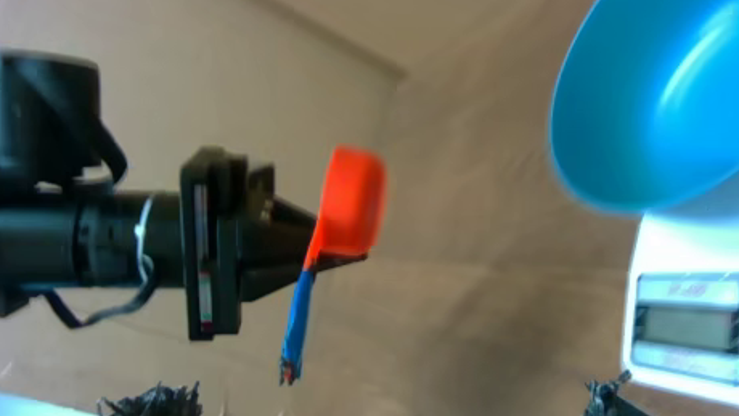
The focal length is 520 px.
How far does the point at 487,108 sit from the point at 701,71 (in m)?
0.336

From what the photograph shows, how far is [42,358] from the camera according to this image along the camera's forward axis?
0.844 m

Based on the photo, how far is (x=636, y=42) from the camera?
0.302 metres

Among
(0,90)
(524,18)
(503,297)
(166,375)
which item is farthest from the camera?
(166,375)

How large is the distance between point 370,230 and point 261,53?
27.42 inches

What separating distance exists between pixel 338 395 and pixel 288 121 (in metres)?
0.468

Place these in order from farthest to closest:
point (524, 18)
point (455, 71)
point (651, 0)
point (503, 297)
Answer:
point (455, 71), point (524, 18), point (503, 297), point (651, 0)

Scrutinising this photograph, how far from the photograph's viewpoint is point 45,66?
0.261m

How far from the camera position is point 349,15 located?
83.3cm

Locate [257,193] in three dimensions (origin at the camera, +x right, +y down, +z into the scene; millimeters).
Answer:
(-66, -8, 316)

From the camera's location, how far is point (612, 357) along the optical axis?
324 millimetres

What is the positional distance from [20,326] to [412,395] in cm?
66.4

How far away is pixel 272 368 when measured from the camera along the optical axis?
3.053 feet

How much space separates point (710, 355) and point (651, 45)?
0.177 m

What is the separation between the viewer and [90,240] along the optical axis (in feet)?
0.885

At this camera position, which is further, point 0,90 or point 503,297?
point 503,297

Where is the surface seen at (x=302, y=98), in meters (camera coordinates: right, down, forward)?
(-0.116, -0.191, 0.927)

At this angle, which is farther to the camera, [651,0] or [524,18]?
[524,18]

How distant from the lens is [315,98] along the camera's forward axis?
935 mm

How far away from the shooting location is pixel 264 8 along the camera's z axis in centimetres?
88.8

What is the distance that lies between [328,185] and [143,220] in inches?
3.80

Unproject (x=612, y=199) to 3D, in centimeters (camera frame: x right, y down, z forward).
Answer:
(12.0, -0.4, 25.2)

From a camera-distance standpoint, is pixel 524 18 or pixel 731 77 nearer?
pixel 731 77
